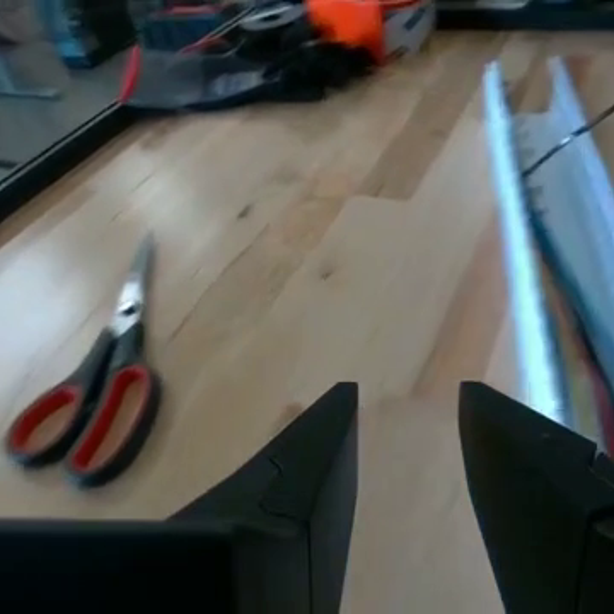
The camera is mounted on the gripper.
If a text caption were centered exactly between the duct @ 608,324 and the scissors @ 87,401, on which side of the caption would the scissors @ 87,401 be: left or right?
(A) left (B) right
(A) left
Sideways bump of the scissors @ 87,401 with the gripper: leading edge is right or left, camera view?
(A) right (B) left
(B) left
